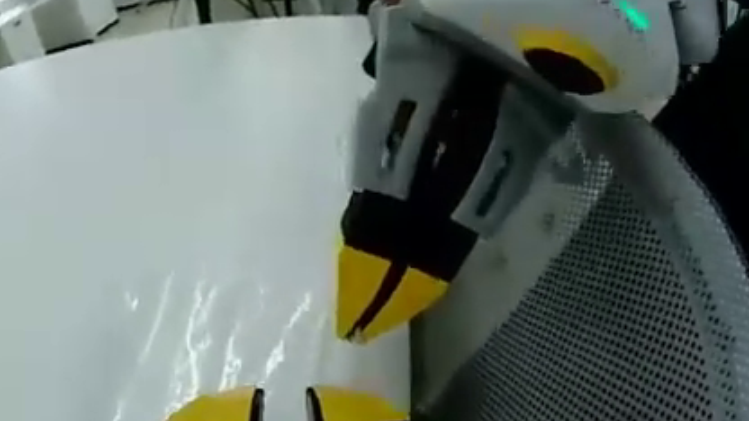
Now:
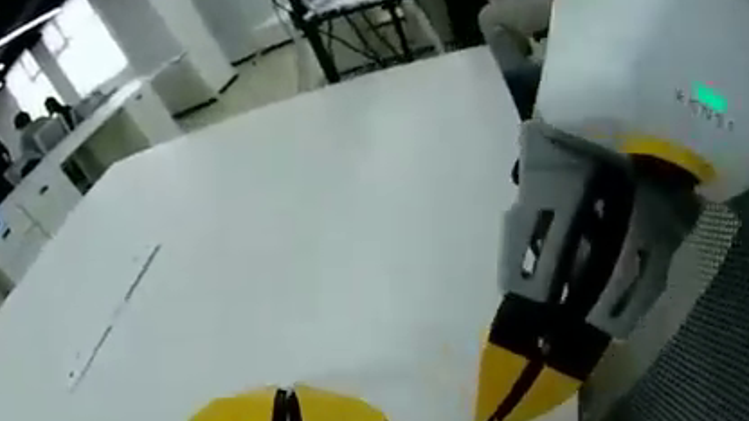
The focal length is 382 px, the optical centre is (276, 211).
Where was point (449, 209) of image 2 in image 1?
[284, 138]
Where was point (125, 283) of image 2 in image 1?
out of view
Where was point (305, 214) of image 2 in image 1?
[138, 129]
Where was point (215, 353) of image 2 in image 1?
[23, 256]
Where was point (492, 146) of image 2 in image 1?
[343, 92]
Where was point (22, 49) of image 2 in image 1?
out of view
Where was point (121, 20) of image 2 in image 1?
out of view
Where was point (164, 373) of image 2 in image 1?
out of view
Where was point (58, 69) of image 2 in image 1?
out of view
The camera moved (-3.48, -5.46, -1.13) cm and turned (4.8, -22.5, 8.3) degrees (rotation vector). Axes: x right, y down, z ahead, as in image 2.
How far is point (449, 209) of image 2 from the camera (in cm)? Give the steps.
Same point in image 1: (284, 138)
Lens distortion: too large to triangulate
Estimated depth ≈ 38.3 cm
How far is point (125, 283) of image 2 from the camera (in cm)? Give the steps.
Same point in image 1: out of view, so can't triangulate
Estimated depth ≈ 59.8 cm
